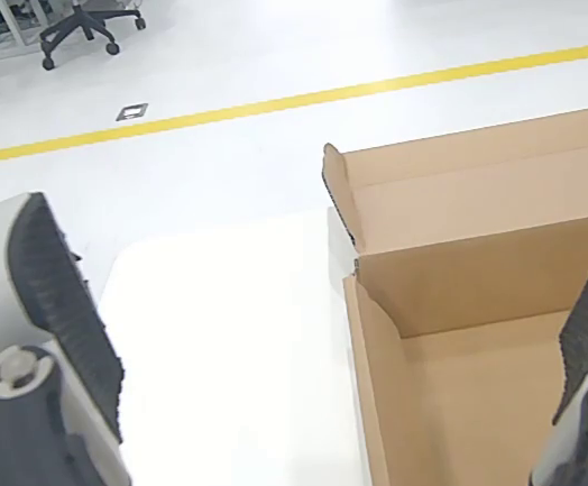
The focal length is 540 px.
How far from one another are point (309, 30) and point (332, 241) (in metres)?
2.391

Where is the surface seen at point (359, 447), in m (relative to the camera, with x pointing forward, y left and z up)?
(0.332, -0.041, -0.126)

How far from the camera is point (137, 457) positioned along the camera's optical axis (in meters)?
0.353

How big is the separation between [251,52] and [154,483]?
2487 mm

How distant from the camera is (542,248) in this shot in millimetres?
334

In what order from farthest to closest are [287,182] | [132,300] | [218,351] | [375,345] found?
[287,182]
[132,300]
[218,351]
[375,345]

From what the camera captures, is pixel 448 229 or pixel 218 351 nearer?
pixel 448 229

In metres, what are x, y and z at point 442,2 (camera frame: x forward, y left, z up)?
(2.546, -0.731, 1.181)

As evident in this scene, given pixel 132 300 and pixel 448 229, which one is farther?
pixel 132 300

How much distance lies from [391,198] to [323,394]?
181mm

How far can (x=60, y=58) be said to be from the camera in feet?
10.102

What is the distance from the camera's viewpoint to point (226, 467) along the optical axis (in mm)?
339

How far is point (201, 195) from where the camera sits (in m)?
1.808

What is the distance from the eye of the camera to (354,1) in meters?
2.766

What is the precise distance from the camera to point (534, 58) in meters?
1.994

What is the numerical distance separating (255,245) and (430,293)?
0.184 m

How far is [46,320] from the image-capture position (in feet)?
0.306

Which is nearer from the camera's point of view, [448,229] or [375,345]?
[375,345]

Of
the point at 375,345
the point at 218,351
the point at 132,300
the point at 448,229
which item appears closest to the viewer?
the point at 375,345

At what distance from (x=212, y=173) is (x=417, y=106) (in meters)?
0.780

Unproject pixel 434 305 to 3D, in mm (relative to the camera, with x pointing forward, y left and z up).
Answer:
(352, -93, -41)

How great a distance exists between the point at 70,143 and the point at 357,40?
4.435ft

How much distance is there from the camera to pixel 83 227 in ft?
5.989
